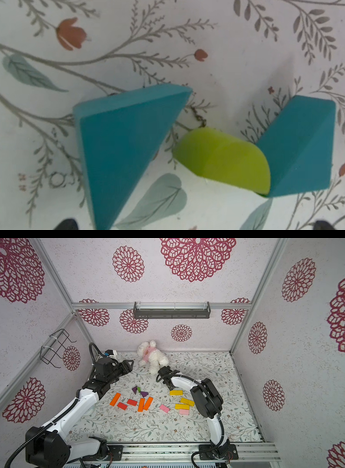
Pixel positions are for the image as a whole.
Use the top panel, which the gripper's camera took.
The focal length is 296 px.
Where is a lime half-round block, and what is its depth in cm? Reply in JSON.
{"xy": [222, 160], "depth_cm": 11.6}
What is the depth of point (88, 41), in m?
0.121
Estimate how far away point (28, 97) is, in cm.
11.2
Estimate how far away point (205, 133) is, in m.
0.129
